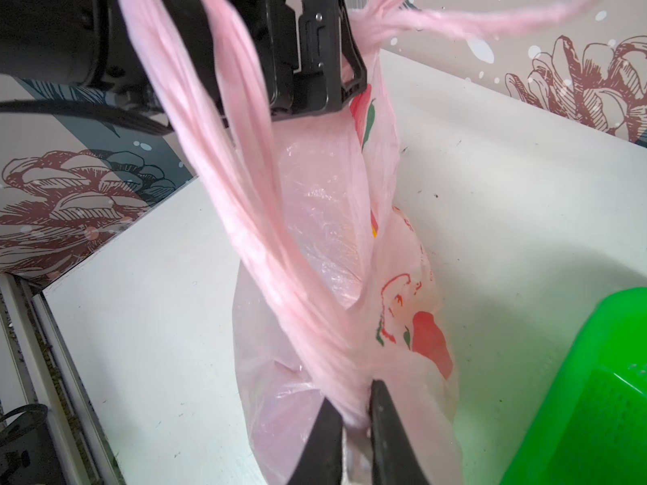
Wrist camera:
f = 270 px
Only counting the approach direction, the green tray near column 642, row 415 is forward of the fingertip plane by 9.2 cm.
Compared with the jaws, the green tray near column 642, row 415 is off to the right.
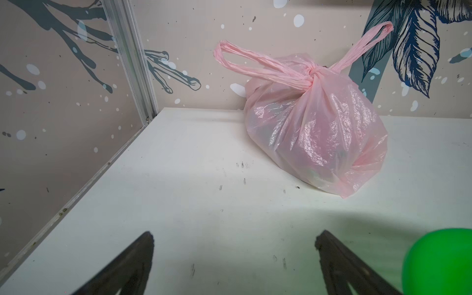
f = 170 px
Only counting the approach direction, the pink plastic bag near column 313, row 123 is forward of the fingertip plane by 15.4 cm.
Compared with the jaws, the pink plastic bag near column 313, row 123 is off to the right.
